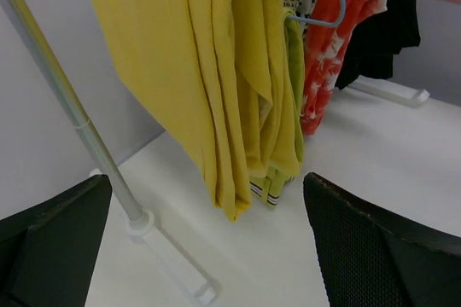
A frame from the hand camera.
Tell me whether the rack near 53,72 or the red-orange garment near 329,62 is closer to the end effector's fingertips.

It's the rack.

